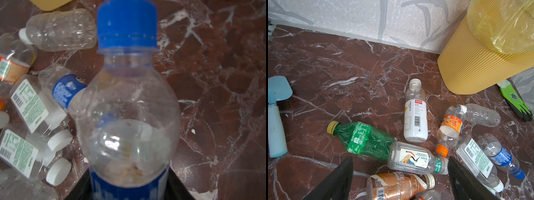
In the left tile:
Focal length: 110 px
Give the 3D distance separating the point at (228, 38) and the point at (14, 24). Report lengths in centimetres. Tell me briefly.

approx 50.6 cm

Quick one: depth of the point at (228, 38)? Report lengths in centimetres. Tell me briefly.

Estimated at 19.7 cm.

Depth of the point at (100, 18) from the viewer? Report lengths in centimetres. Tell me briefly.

Around 6.5 cm.

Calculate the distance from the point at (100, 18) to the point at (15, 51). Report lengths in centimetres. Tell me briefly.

Close to 28.2 cm.

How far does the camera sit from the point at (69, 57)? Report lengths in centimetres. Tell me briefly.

It's about 25.3 cm away.

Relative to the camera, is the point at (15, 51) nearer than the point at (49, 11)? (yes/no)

Yes.

